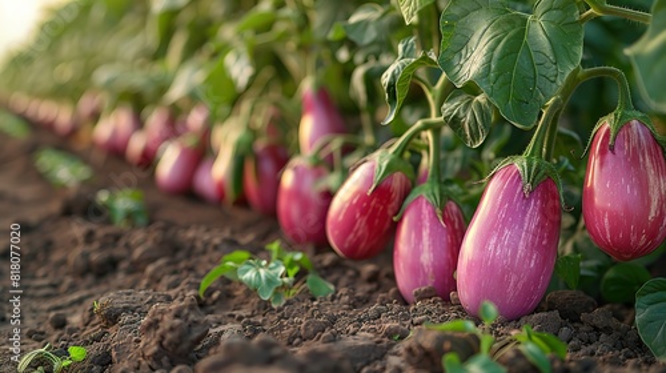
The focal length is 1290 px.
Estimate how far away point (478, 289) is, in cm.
107.3
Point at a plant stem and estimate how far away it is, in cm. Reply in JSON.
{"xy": [545, 132], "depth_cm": 108.6}
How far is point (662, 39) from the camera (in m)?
0.929
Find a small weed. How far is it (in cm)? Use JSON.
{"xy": [269, 275], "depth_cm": 116.7}
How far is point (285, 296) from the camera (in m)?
1.204
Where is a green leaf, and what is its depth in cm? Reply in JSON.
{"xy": [404, 73], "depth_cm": 111.8}
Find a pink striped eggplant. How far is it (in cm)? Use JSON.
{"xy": [510, 245], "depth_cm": 106.3}
